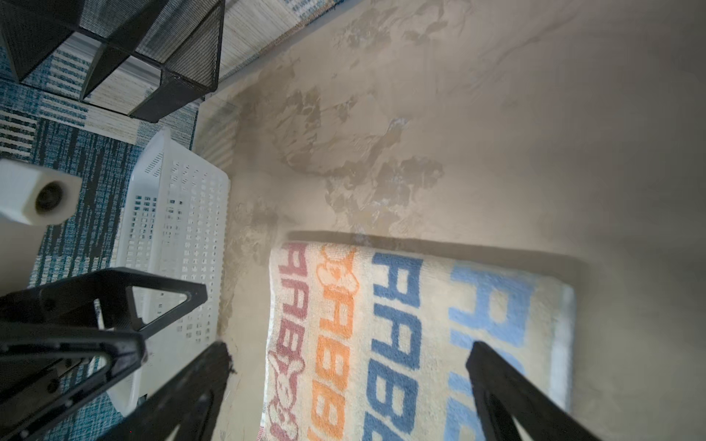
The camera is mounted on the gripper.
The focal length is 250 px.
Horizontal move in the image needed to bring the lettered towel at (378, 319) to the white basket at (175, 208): left.
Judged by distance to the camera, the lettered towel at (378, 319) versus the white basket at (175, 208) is closer.
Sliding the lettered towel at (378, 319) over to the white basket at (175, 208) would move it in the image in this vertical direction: up.
